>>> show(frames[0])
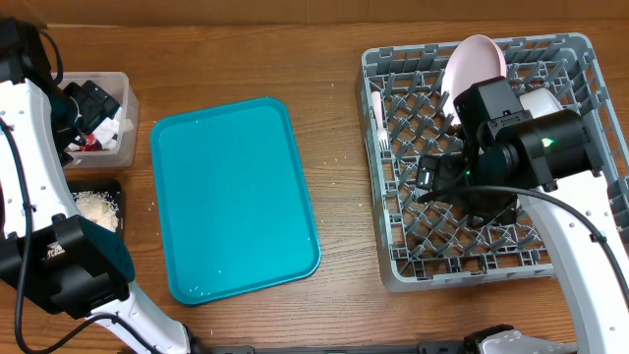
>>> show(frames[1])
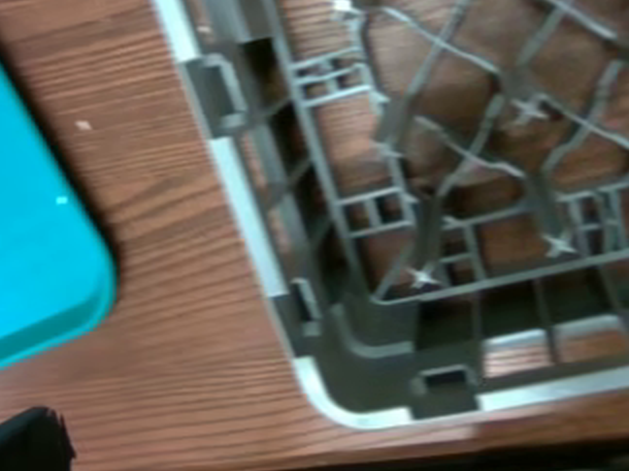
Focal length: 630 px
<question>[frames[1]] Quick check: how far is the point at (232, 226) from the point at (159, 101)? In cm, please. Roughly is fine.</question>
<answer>8 cm</answer>
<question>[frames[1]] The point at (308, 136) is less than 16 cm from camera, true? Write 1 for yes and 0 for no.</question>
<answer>0</answer>
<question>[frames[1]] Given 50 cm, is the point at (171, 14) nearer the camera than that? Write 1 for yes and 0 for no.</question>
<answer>1</answer>
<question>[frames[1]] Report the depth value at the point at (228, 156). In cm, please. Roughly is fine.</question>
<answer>24 cm</answer>
